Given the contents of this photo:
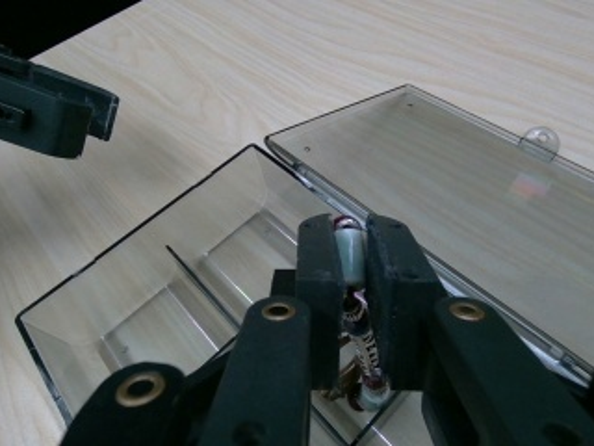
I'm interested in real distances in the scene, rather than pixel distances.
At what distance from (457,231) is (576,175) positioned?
0.07 metres

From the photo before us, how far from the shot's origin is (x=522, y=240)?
19.3 centimetres

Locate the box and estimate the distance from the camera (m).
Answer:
(153,279), 0.199 m

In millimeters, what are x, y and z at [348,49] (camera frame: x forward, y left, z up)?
(304, -39, 132)

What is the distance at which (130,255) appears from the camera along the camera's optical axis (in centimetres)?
17.9

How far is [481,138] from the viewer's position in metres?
0.23

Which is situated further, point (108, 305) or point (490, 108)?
point (490, 108)

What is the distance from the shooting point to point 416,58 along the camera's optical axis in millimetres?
286

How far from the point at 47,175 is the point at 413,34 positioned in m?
0.28

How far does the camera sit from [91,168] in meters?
0.27

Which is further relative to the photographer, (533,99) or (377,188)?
(533,99)

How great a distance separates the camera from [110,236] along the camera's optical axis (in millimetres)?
236

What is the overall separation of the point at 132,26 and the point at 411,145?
290 millimetres

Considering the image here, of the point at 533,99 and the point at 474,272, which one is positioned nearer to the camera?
the point at 474,272

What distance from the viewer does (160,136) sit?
0.916ft

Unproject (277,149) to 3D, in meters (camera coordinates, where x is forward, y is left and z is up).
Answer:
(0.191, 0.009, 0.035)

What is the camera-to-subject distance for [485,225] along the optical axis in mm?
201

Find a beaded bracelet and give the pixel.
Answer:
(349, 255)

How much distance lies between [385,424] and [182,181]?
0.18 meters
